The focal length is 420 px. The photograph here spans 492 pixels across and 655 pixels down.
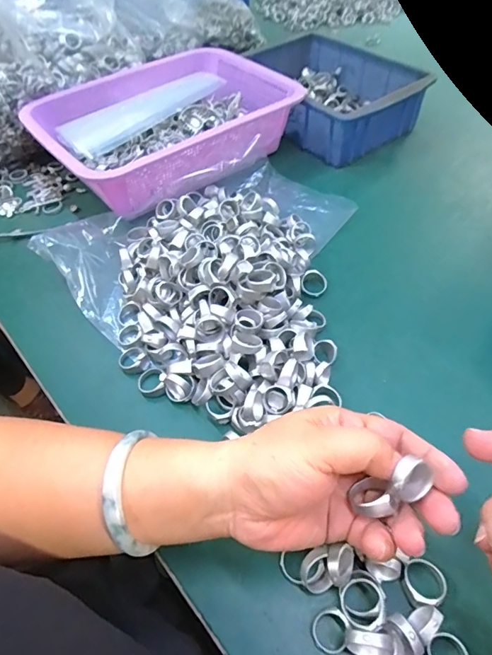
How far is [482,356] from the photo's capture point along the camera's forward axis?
36.7 cm

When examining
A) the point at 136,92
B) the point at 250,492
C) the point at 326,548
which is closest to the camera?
the point at 250,492

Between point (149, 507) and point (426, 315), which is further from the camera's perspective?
point (426, 315)

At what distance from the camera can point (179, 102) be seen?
0.57m

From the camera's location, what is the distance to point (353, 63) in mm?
640

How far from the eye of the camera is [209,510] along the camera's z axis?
0.22 metres

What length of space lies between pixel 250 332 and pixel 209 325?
35 millimetres

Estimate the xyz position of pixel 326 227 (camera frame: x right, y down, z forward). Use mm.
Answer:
(90, -112, 475)

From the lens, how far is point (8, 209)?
20.54 inches

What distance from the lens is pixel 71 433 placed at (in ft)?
0.83

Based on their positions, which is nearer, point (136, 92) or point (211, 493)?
point (211, 493)

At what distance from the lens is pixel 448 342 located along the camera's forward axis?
0.38m

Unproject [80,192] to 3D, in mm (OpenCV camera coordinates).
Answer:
(-212, -172, 542)

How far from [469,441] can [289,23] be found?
95.8 cm

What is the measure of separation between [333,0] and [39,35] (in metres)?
0.59

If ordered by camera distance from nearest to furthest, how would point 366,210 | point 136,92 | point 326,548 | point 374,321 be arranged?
point 326,548 → point 374,321 → point 366,210 → point 136,92

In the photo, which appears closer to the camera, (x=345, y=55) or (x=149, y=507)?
(x=149, y=507)

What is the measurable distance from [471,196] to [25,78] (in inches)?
22.16

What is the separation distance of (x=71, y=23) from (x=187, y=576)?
710 mm

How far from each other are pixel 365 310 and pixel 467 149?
0.33m

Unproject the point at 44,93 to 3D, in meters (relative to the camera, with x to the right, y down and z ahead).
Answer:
(-0.255, -0.297, 0.539)

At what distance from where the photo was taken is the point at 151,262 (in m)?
0.40

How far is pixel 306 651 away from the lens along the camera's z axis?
242 mm
